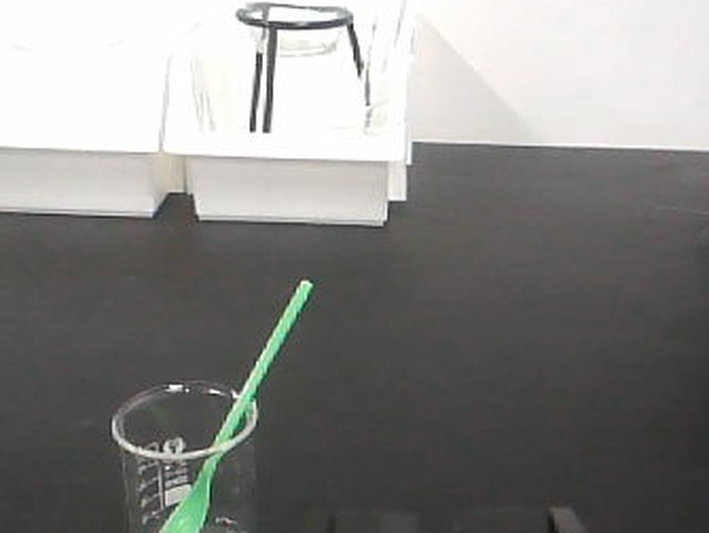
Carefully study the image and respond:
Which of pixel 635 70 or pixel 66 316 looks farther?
pixel 635 70

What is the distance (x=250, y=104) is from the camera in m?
0.705

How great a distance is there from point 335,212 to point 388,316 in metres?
0.147

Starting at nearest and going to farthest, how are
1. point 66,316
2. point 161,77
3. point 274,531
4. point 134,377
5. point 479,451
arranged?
point 274,531 < point 479,451 < point 134,377 < point 66,316 < point 161,77

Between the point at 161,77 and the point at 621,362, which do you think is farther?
the point at 161,77

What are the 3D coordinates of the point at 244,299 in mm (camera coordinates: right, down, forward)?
(-62, 19, 601)

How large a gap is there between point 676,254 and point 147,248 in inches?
13.35

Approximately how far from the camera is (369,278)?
63.0cm

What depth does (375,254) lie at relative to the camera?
66.5 cm

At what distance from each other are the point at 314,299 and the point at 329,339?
5.3cm

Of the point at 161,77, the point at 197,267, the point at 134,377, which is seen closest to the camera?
the point at 134,377

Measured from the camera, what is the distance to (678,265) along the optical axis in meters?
0.653

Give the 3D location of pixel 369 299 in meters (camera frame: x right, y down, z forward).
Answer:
(0.009, 0.019, 0.602)

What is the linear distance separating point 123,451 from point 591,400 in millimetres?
235

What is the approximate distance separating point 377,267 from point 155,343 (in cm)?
15.6

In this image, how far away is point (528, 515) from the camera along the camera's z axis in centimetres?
11.1

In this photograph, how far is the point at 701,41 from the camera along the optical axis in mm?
854

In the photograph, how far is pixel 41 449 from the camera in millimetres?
459

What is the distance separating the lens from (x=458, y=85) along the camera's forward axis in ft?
2.902

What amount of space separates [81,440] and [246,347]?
10.9cm

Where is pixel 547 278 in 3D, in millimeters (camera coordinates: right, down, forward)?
(118, 7, 632)

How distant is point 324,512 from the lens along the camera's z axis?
1.360 feet

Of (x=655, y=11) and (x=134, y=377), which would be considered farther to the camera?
(x=655, y=11)
